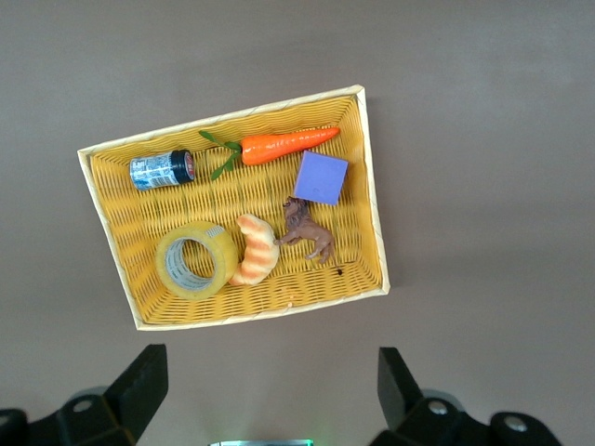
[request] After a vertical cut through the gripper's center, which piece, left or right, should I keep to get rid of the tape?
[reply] Right.
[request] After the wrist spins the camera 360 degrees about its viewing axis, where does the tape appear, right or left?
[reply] Left.
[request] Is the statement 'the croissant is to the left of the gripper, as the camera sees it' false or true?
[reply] True.
